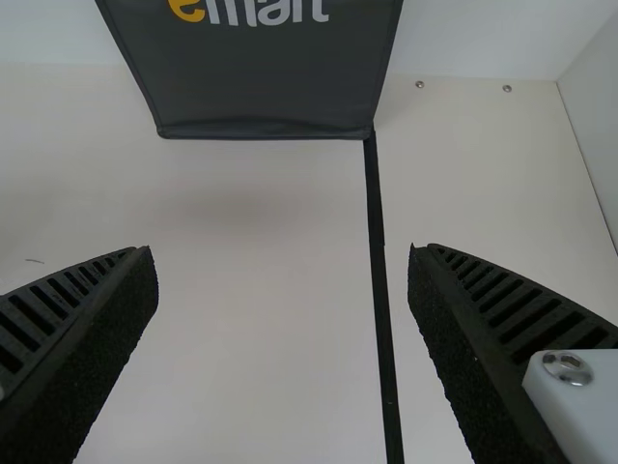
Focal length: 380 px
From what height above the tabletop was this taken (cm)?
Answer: The camera is 42.9cm above the tabletop.
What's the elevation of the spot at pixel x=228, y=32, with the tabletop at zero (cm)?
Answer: The spot at pixel x=228, y=32 is 17.5cm above the tabletop.
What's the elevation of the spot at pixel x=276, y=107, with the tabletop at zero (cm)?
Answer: Measured up from the tabletop, the spot at pixel x=276, y=107 is at 6.4cm.
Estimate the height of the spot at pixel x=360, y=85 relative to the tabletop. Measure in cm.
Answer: The spot at pixel x=360, y=85 is 9.8cm above the tabletop.
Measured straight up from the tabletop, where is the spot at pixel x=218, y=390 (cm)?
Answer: Measured up from the tabletop, the spot at pixel x=218, y=390 is at 0.0cm.
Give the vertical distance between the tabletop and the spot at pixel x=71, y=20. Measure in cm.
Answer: Measured up from the tabletop, the spot at pixel x=71, y=20 is at 7.3cm.
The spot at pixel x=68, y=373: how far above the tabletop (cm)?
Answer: Relative to the tabletop, the height of the spot at pixel x=68, y=373 is 35.1cm.
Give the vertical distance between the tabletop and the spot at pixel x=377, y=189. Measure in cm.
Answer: The spot at pixel x=377, y=189 is 0.0cm above the tabletop.
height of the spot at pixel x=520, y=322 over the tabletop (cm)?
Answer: Measured up from the tabletop, the spot at pixel x=520, y=322 is at 35.3cm.
